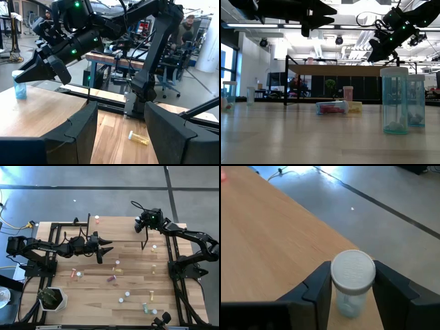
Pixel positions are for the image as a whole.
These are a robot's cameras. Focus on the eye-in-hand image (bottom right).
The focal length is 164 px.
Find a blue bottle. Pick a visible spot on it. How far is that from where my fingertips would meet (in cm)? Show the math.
Where the fingertips would meet: at (354, 267), depth ~ 10.9 cm
Blue bottle: at (353, 273), depth ~ 8.9 cm
Ahead = object depth - fingertip depth = 8.9 - 10.9 = -2.0 cm
Right of the fingertips ~ -0.2 cm
Down from the fingertips ~ 0.0 cm
Total distance = sqrt(ahead**2 + right**2 + down**2) = sqrt((-2.0)**2 + (-0.2)**2 + 0.0**2) = 2.0 cm
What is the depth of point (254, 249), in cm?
17.4
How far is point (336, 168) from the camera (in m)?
2.215
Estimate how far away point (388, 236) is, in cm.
148.9
